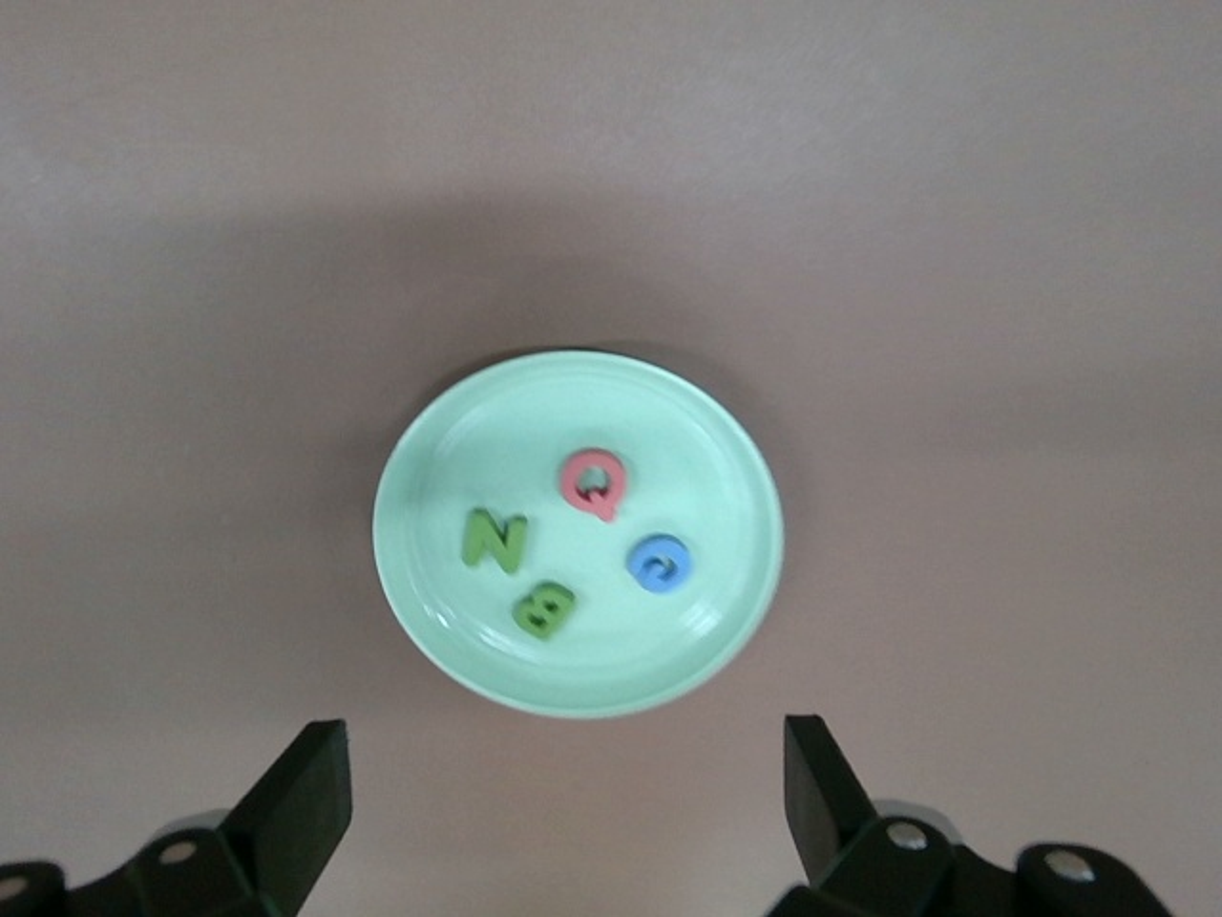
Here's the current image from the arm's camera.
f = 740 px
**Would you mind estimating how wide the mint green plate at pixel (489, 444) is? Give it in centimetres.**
~19.8 centimetres.

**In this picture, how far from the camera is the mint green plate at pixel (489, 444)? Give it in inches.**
~14.3 inches.

